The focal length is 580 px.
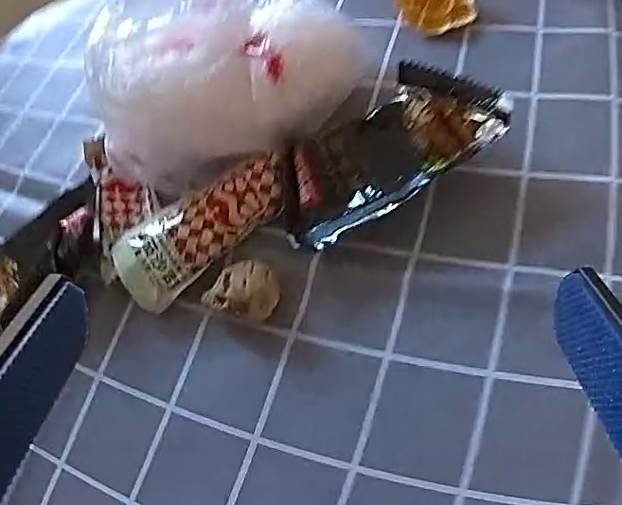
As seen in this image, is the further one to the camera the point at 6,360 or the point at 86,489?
the point at 86,489

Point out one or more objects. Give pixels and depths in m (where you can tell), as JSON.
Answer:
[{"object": "red-and-white checked packet", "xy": [213, 225], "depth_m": 0.215}, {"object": "dark foil snack wrapper", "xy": [401, 144], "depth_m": 0.208}, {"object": "crumpled clear plastic bag", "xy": [213, 79]}, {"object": "small crumpled wad", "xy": [242, 287], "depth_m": 0.200}]

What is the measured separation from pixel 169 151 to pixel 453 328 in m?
0.12

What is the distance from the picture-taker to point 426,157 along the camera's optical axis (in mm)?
203

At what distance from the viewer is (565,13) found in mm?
231

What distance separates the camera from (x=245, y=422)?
189 millimetres

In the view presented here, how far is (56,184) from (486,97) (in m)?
0.20

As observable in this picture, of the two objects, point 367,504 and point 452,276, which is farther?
point 452,276

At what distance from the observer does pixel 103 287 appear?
0.751ft

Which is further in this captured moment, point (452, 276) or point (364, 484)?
point (452, 276)

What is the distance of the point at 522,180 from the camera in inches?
7.96

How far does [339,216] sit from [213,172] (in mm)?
58

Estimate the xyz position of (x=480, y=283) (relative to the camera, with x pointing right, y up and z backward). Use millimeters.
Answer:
(56, -12, -190)

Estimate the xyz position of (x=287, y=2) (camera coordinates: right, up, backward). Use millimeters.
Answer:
(-10, 104, -229)

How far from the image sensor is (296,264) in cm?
21.3

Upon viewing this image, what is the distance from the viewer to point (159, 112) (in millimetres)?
213

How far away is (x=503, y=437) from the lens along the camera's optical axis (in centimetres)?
16.5

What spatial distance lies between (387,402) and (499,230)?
0.231 ft
